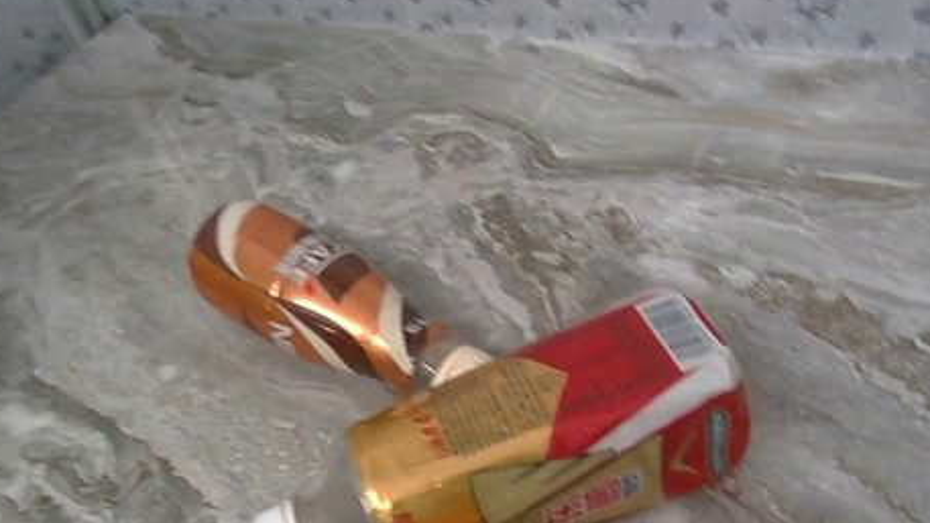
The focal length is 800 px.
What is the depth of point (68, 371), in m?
0.44
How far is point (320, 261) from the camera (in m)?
0.37
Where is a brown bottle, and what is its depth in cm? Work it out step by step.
Location: (273, 273)
Opposite edges: (308, 359), (363, 260)
Size in the image = sqrt((363 - 308)^2 + (359 - 260)^2) = 113 px
Actual size: about 5.3 cm
Distance = focal length * actual size / size in the image = 800 * 5.3 / 113 = 37.5 cm
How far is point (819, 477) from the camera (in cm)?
30.4
